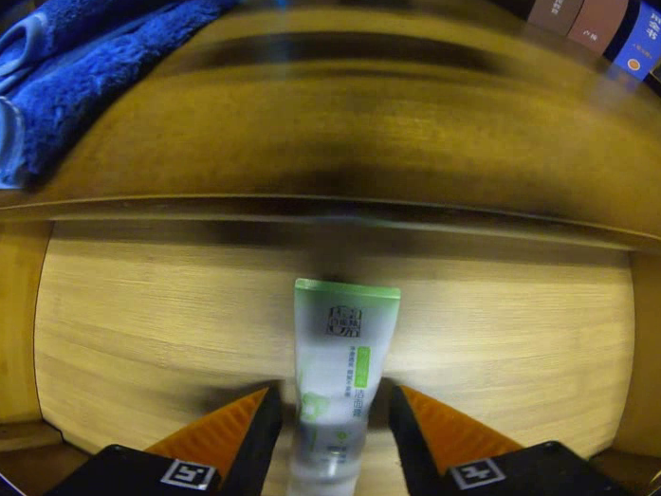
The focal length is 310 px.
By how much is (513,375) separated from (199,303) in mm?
191

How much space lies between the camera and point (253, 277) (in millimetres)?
168

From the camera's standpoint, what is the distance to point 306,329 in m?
0.129

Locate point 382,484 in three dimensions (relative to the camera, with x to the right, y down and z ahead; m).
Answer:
(0.031, 0.162, 0.133)

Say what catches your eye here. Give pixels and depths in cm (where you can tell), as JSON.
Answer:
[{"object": "tube", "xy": [339, 388], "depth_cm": 12.8}, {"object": "drawer", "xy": [122, 340], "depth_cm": 15.8}, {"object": "plush blue towel", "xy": [84, 65]}, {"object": "counter", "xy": [388, 141]}]

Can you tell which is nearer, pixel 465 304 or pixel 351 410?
pixel 351 410

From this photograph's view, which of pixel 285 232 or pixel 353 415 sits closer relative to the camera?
pixel 353 415

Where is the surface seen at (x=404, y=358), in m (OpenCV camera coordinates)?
(0.039, 0.066, 0.152)

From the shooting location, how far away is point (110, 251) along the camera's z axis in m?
0.176

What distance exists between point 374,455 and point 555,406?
0.125 m

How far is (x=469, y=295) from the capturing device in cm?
16.0

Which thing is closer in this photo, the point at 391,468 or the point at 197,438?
the point at 197,438

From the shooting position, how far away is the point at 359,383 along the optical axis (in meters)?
0.128

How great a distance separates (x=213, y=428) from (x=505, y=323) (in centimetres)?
16.1

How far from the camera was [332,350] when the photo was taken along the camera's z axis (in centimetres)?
12.8

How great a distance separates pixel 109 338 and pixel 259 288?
11.4cm

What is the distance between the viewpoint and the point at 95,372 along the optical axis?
15.1 cm

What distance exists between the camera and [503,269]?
163mm
